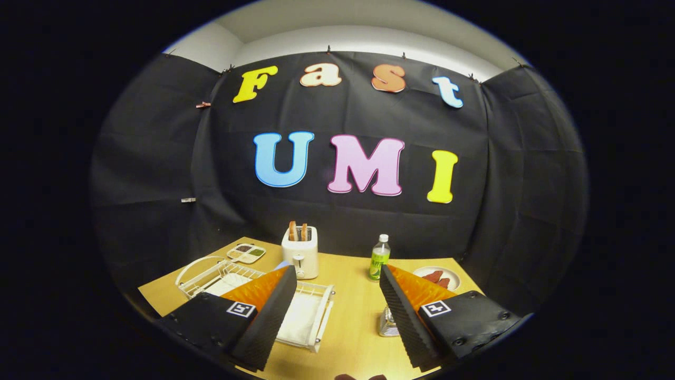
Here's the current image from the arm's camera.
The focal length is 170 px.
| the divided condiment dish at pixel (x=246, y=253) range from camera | 62.6 centimetres |
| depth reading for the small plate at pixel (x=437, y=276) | 52.5 centimetres |
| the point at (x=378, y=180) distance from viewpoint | 77.9 centimetres |
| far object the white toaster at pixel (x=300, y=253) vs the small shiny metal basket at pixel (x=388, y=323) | The white toaster |
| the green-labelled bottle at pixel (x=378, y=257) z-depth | 52.7 centimetres |
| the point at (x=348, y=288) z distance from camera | 52.1 centimetres |
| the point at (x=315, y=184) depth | 79.1 centimetres |
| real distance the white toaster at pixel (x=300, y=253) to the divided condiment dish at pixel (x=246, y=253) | 31.5 centimetres |
